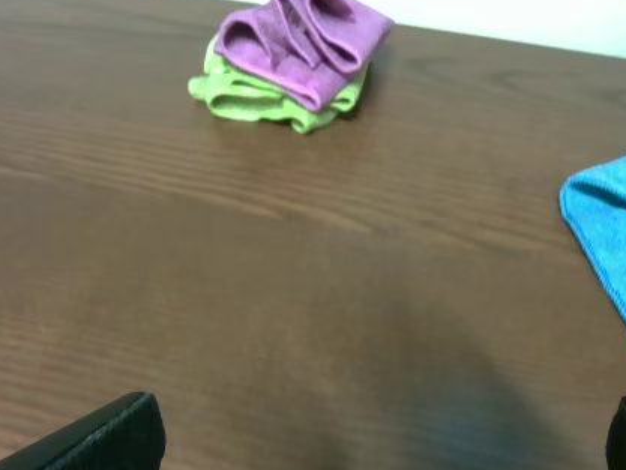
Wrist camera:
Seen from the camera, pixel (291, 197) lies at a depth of 34.4 cm.
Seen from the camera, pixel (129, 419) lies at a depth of 8.9 cm.
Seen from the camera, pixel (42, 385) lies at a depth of 24.7 cm.
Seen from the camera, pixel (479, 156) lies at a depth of 37.8 cm.
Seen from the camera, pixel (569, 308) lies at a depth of 27.1 cm.
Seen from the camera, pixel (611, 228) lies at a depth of 31.0 cm.
